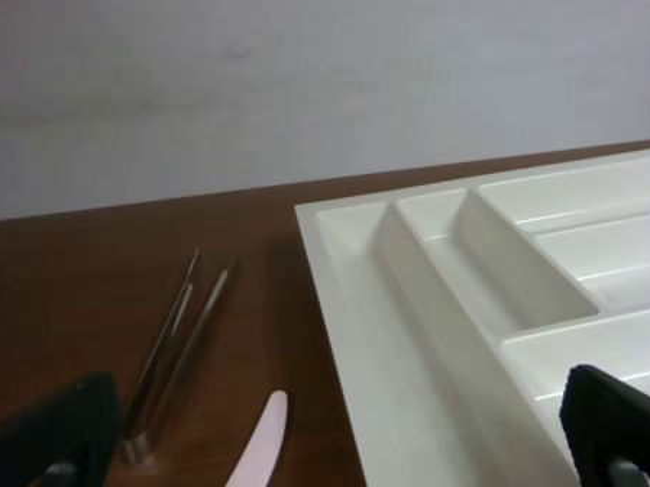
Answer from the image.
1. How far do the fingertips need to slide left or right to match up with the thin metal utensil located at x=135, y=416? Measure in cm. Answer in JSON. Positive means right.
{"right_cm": -14.0}
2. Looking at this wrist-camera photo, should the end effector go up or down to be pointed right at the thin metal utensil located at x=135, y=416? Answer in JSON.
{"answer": "down"}
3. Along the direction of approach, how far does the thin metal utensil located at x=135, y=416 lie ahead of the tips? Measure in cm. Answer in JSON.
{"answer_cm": 15.4}
